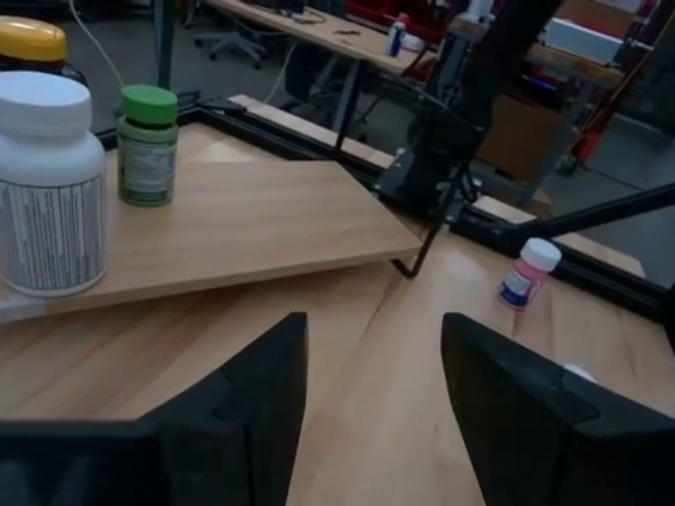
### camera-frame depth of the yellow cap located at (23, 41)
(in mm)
297

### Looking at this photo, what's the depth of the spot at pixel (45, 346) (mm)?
319

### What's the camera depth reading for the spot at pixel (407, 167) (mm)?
697

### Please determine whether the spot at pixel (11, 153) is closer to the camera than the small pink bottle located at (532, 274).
Yes

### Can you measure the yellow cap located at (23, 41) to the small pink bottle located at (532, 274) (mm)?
492

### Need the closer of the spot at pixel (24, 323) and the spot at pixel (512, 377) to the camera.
spot at pixel (512, 377)

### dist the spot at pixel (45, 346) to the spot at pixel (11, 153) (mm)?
144

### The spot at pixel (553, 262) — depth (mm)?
485

